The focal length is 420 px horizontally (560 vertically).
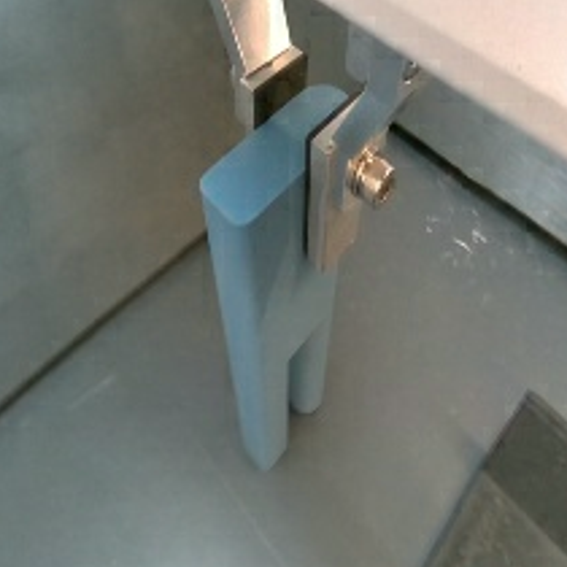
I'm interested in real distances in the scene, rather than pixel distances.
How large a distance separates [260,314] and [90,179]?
0.161m

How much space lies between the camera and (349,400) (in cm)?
25.0

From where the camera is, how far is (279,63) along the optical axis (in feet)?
0.441

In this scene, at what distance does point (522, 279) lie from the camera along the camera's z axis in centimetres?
29.3

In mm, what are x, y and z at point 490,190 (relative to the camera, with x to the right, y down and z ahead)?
(157, -53, 321)

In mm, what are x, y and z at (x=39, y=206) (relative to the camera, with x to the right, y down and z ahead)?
(-144, -34, 246)

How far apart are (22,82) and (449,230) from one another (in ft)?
0.946

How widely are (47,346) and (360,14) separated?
0.242 meters

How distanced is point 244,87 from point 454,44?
79 mm

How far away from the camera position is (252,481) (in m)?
0.227

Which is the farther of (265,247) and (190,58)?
(190,58)

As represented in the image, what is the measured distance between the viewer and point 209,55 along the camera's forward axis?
0.299 meters

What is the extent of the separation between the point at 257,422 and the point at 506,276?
0.197m

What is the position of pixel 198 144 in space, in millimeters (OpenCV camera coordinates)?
(-60, -73, 297)

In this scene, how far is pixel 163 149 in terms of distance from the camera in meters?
0.284

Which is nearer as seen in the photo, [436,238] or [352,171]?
[352,171]

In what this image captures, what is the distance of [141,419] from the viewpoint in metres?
0.243

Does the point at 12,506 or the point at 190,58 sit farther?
the point at 190,58

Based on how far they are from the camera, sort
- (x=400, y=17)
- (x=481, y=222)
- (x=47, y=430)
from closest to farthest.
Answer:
(x=400, y=17)
(x=47, y=430)
(x=481, y=222)

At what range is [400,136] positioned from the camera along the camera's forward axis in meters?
0.365

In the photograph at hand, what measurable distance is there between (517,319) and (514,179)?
85 millimetres

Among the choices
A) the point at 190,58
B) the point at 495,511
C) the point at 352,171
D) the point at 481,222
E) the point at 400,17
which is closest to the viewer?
the point at 400,17

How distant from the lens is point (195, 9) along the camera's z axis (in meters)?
0.292
